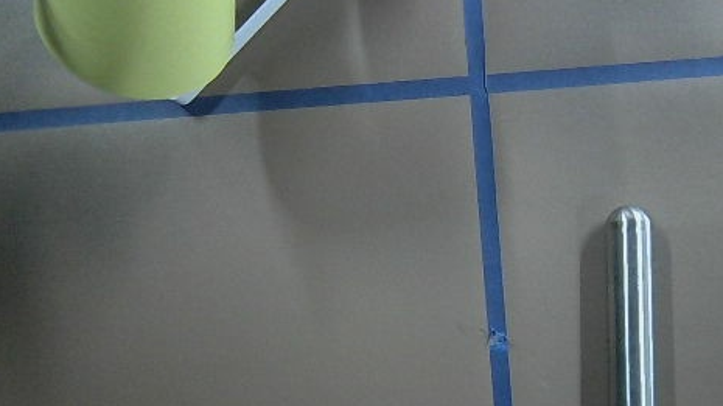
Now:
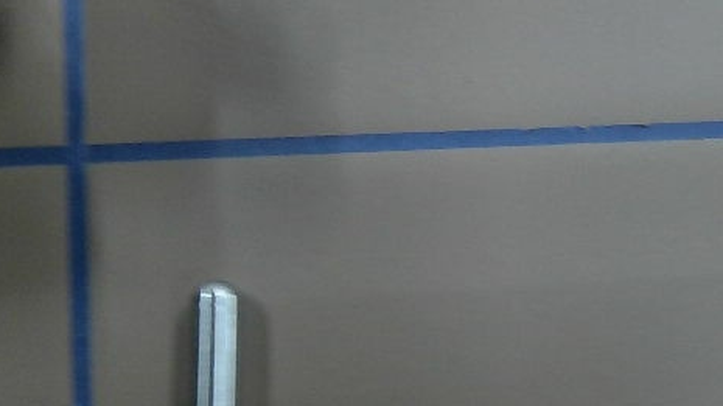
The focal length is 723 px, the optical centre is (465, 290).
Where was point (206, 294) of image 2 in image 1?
[624, 218]
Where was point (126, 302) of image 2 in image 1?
[533, 229]
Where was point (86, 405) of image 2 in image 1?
[500, 327]
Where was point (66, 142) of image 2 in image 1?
[467, 72]
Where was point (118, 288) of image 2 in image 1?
[525, 215]
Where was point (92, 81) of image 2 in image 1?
[491, 9]
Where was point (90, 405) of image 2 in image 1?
[504, 327]
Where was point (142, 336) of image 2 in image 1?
[549, 262]
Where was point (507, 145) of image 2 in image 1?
out of view
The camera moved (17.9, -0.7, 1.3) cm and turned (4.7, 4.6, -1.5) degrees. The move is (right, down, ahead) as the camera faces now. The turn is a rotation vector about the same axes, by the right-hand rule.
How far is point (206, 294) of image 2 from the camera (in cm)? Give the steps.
In image 1: (624, 218)
Lens distortion: small
With the camera's turn undone = (624, 218) rotated by (-4.7, -4.6, 1.5) degrees = (564, 282)
Disparity in x = 564 - 206 = 358 px
Pixels from centre = 564 - 465 = 99 px
Depth = (focal length * move right - pixels from centre * move ahead) / disparity = (723 * 17.9 - 99 * 1.3) / 358 = (12941.7 - 128.7) / 358 = 12813 / 358 = 35.8 cm
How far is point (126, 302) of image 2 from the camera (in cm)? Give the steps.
In image 1: (533, 229)
Lens distortion: small
With the camera's turn undone = (533, 229) rotated by (-4.7, -4.6, 1.5) degrees = (475, 290)
Disparity in x = 475 - 126 = 349 px
Pixels from centre = 475 - 465 = 10 px
Depth = (focal length * move right - pixels from centre * move ahead) / disparity = (723 * 17.9 - 10 * 1.3) / 349 = (12941.7 - 13) / 349 = 12928.7 / 349 = 37.0 cm
